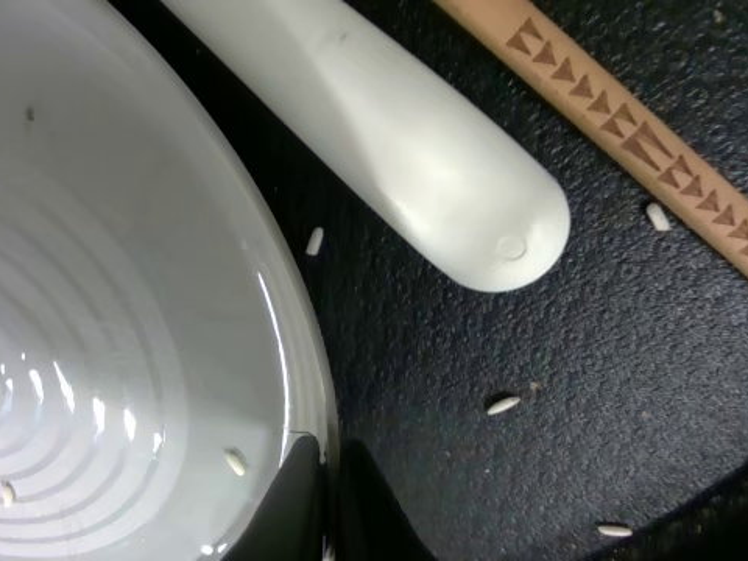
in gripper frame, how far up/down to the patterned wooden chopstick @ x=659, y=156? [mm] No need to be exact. up: 56 millimeters
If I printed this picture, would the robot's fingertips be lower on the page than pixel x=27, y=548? no
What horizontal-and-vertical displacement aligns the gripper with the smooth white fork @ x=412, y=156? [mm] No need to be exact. right: 13 millimeters, then up: 56 millimeters
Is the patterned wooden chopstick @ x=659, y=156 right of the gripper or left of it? right
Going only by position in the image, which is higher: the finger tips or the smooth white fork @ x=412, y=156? the smooth white fork @ x=412, y=156
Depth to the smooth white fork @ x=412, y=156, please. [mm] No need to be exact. 79 millimeters
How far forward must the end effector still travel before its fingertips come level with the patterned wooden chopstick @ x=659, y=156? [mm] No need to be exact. 8 millimeters
